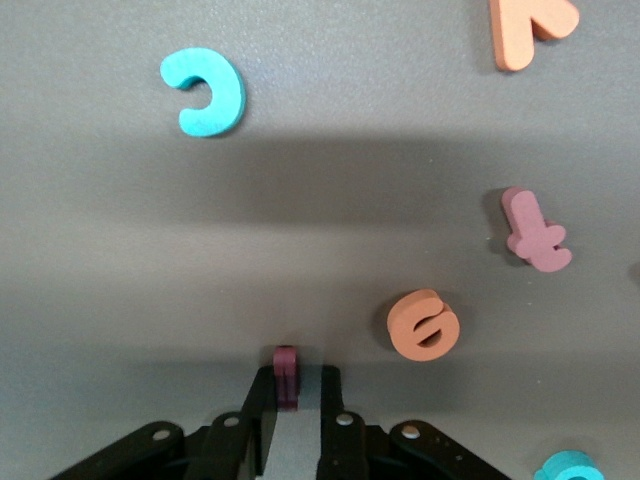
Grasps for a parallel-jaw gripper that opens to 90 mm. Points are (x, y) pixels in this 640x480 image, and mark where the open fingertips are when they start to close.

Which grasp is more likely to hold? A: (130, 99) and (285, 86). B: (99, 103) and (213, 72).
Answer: A

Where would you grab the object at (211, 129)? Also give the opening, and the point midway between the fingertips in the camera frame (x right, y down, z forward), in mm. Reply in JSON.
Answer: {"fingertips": [[206, 169], [212, 7]], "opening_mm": 47, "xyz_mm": [-35, -46, 117]}

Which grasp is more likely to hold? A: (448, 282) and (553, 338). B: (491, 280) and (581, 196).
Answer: B

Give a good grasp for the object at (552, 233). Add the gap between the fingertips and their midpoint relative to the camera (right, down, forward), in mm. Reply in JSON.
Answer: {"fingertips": [[475, 194], [583, 263]], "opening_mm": 50, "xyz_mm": [73, -5, 135]}

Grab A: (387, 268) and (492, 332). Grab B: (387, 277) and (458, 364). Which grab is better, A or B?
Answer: B

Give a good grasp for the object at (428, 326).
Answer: [[365, 350], [480, 298]]

